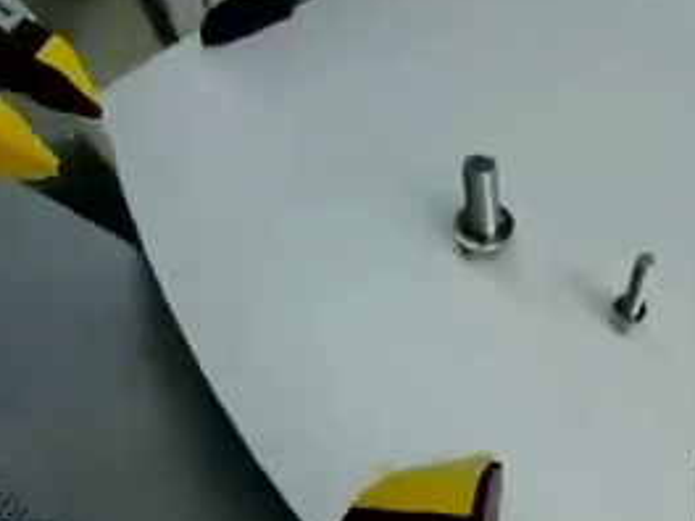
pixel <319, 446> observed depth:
292 millimeters
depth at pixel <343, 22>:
544 millimeters
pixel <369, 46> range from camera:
505 millimeters
